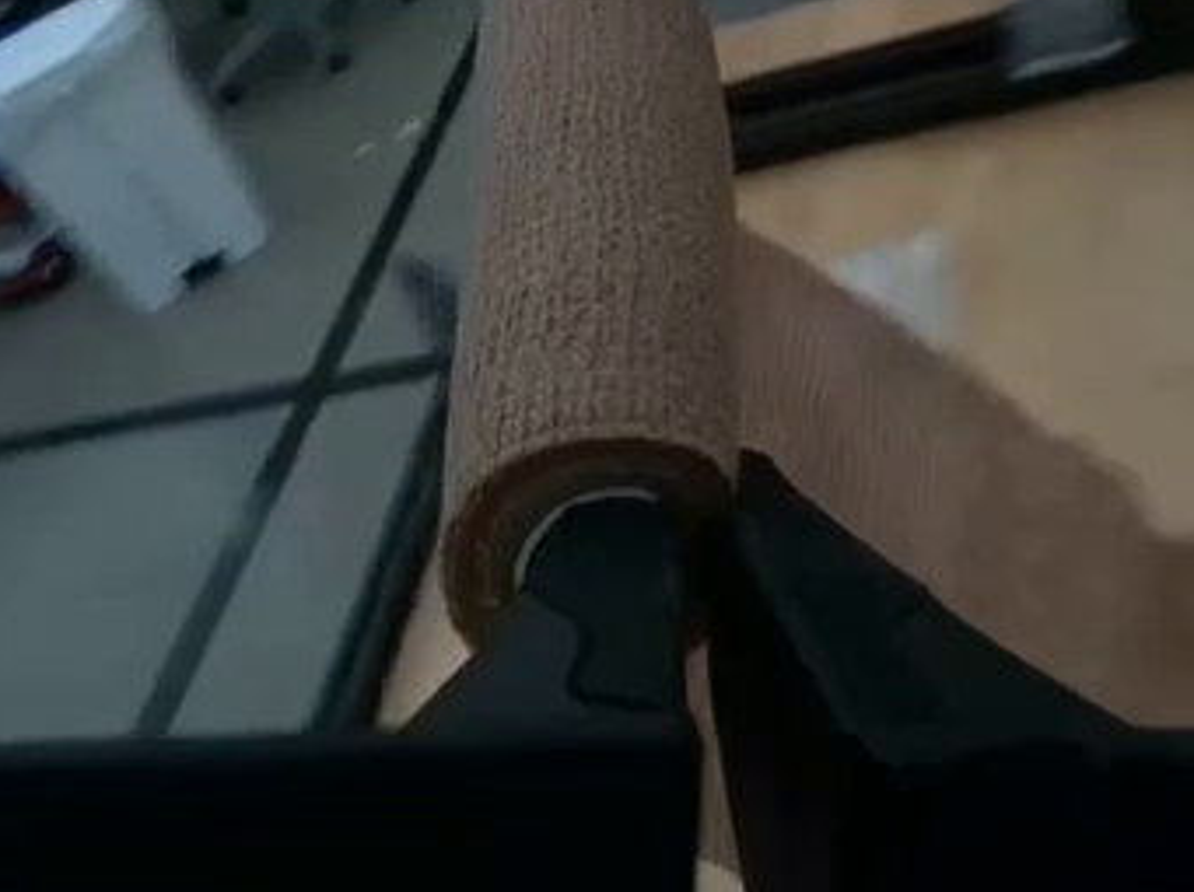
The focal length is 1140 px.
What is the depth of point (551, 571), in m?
0.078
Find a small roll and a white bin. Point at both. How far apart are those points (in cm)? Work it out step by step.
Small roll: pixel (593, 386), depth: about 9.5 cm
White bin: pixel (71, 103), depth: about 230.4 cm
Offset across the image: about 118.5 cm
Depth offset = 230.4 - 9.5 = 220.9 cm
Distance = sqrt(offset across the image^2 + depth offset^2) = sqrt(118.5^2 + 220.9^2) = 250.7 cm
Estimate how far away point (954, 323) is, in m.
0.497
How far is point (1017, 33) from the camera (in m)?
0.607
